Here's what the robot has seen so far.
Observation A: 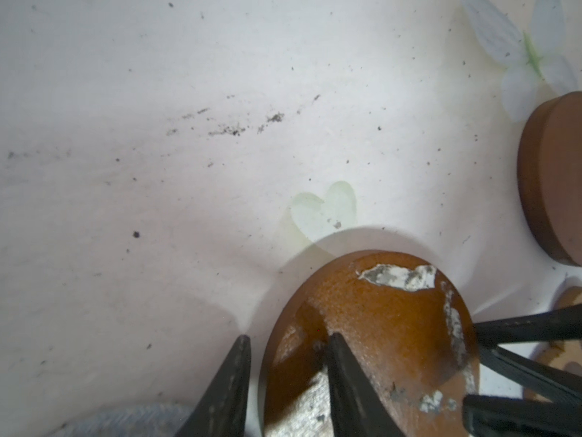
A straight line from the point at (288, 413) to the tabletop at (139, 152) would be 10.6 cm long.
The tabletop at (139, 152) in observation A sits 9.0 cm from the camera.
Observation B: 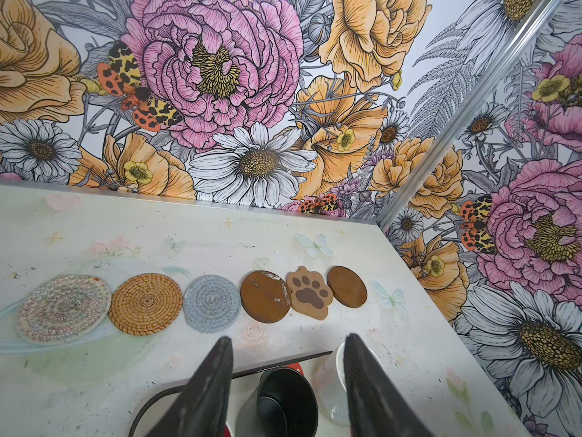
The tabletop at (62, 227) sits 45.6 cm from the camera.
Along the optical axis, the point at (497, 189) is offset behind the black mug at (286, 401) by 31.4 cm.
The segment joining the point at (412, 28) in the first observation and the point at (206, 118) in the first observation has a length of 12.3 cm.
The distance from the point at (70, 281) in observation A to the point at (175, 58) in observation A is 8.5 cm.
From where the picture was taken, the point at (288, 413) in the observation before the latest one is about 9.3 cm away.
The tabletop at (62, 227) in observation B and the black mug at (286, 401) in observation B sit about 48.9 cm from each other.
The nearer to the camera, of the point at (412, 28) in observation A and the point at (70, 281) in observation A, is the point at (70, 281) in observation A.
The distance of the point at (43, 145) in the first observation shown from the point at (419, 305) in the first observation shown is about 15.7 cm.
